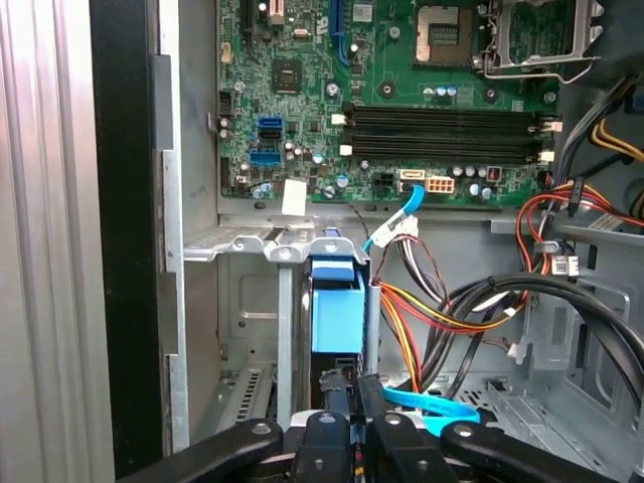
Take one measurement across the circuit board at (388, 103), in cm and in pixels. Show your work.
Physical size ≈ 24.5 cm
Endpoints: (219, 103), (555, 103)
Size in pixels = 555 - 219 = 336 px
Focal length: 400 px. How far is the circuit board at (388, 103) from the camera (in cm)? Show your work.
Depth = focal length · physical size / size in pixels = 400 · 24.5 / 336 = 29.2 cm
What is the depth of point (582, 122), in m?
0.29
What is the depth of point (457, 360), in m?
0.33
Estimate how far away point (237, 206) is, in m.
0.31
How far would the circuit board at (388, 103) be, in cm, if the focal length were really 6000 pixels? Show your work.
Depth = focal length · physical size / size in pixels = 6000 · 24.5 / 336 = 437.5 cm
